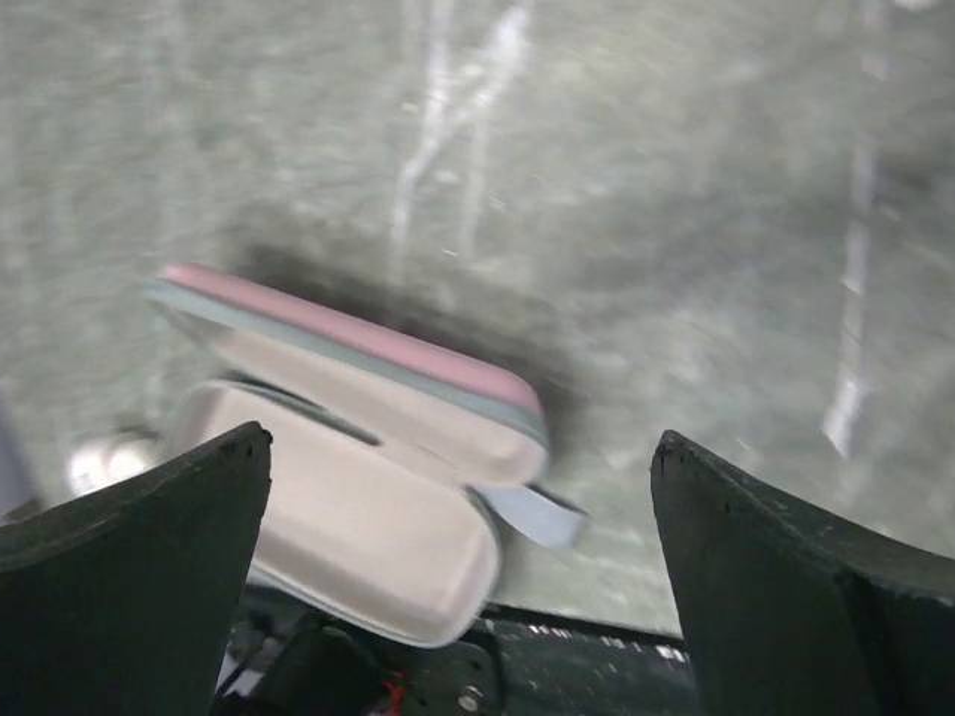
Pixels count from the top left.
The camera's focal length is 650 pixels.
jaw tip to the case seen at x=403, y=424 distance ... 16.4 cm
